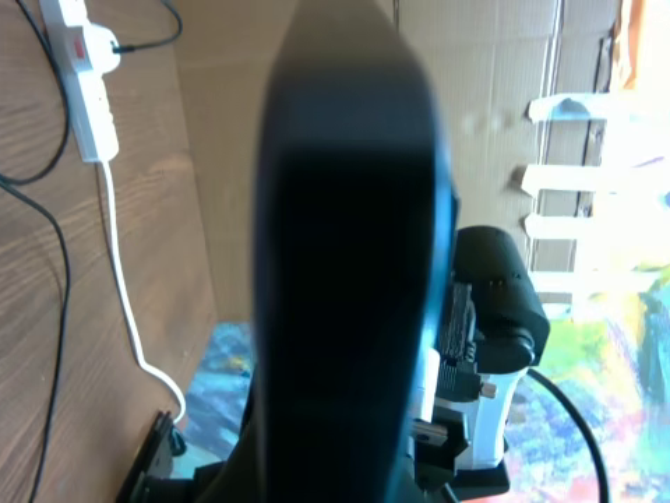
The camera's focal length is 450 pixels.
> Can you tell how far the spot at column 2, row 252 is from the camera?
384 mm
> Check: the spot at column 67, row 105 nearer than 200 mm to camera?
nope
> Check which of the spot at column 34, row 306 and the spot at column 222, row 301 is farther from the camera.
the spot at column 222, row 301
